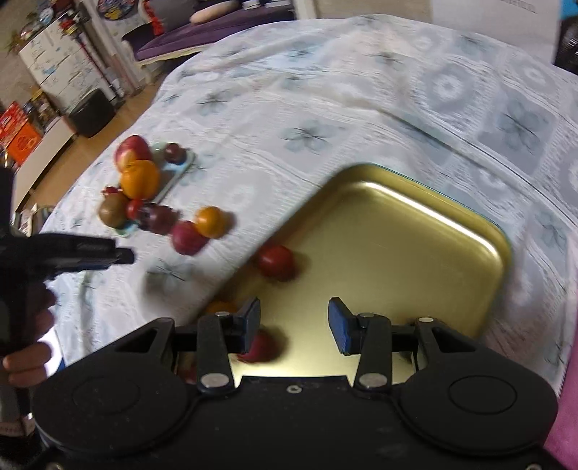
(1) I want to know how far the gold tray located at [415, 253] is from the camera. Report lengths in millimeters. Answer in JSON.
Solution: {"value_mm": 247}
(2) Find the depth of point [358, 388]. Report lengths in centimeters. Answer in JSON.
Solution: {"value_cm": 5.5}
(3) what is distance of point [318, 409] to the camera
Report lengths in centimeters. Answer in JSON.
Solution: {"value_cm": 4.9}
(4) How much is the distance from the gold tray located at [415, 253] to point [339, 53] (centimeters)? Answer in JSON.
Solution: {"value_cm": 42.5}
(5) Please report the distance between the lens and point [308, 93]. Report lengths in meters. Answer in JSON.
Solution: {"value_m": 0.422}
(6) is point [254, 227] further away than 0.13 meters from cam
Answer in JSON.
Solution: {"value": true}
